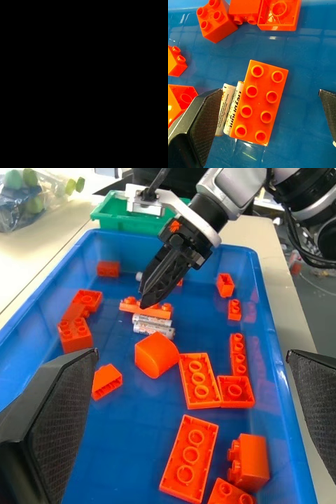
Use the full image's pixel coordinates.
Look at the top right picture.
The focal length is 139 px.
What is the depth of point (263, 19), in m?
0.12
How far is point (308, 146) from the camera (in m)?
0.10
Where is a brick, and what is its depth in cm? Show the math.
Pixel: (259, 101)
Edges: (248, 141), (269, 64)
Size in pixels = √((269 - 248)² + (141 - 64)²) = 80 px
Actual size ≈ 6.1 cm
Depth = focal length × actual size / size in pixels = 139 × 6.1 / 80 = 10.6 cm
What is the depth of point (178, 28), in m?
0.18
